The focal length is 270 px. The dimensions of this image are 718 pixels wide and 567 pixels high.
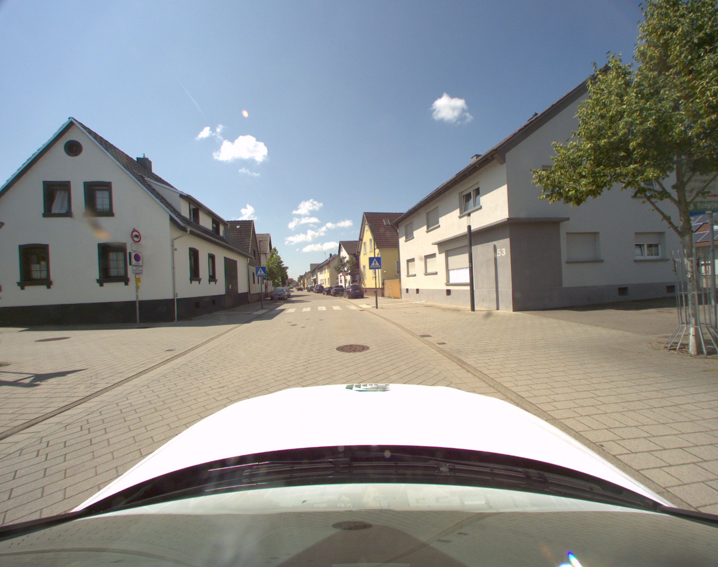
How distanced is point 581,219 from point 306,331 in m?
12.6

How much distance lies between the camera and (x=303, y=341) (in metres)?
7.25

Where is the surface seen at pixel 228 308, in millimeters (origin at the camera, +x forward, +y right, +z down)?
(20964, -10548, 2046)

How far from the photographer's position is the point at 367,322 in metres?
10.4

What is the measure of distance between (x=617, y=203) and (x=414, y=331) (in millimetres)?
11782

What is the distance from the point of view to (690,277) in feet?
15.7

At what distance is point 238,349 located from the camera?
6.88 m

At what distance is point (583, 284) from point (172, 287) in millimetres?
18749

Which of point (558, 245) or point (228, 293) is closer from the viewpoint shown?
point (558, 245)

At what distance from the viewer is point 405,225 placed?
22611 millimetres

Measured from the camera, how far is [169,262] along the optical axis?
12.7 meters

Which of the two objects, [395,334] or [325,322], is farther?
[325,322]

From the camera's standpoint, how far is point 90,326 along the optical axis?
12026 millimetres

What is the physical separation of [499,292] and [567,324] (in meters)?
3.90

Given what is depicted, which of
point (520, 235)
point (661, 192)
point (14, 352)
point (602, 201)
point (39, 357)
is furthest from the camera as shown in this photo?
point (602, 201)

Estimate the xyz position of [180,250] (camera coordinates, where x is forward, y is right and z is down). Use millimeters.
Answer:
(13743, -9373, -1563)

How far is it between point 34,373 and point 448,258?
16.3m

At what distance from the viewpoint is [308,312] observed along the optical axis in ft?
51.9

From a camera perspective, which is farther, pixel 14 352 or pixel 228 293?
pixel 228 293

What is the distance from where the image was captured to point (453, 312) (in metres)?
12.1

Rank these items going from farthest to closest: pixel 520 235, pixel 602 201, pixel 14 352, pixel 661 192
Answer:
pixel 602 201 → pixel 520 235 → pixel 14 352 → pixel 661 192

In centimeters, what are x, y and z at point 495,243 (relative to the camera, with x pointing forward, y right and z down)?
(1196, 588, -167)

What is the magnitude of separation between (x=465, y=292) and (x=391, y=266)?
14.7m
